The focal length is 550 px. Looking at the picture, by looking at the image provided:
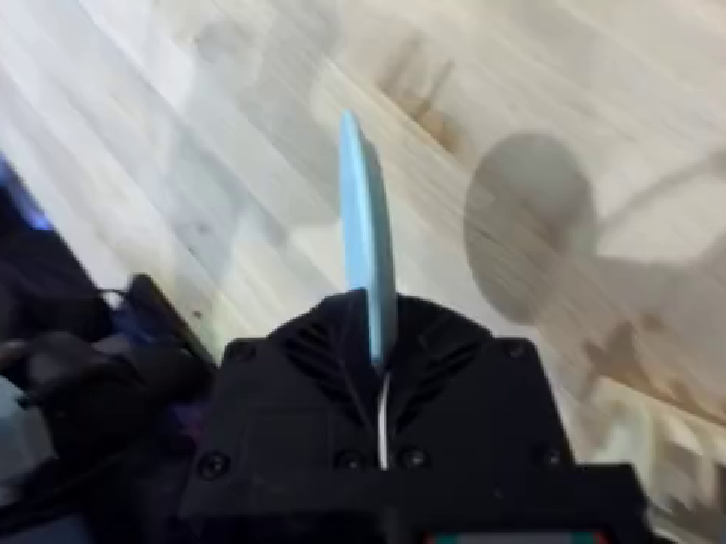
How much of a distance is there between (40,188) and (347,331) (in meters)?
0.602

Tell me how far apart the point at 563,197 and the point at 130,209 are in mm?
416

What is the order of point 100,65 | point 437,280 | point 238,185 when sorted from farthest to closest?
point 100,65, point 238,185, point 437,280

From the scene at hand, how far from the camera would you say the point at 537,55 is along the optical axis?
1.069ft

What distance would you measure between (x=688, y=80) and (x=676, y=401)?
17.8cm

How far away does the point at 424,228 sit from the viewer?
1.259ft

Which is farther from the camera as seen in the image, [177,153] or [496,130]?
[177,153]

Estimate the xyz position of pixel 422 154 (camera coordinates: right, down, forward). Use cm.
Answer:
(4.1, -8.0, 37.6)

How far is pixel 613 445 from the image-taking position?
0.299m

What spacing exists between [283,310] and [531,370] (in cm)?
32.9

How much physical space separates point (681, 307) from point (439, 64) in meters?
0.209

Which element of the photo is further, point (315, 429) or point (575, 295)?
point (575, 295)

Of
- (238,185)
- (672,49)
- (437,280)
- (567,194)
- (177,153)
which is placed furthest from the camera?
(177,153)

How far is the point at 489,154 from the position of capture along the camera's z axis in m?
0.351

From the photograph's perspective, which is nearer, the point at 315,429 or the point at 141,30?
the point at 315,429

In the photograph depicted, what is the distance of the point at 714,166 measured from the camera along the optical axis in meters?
0.286

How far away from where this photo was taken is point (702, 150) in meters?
0.288

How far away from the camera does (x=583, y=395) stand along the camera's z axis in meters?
0.341

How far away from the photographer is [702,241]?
295mm

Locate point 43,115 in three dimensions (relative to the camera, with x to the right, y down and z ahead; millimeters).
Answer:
(-352, -173, 615)

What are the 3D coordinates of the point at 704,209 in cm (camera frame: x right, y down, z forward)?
(18.3, -3.4, 29.2)

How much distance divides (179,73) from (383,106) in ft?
0.705

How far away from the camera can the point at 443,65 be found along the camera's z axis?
35.9 centimetres
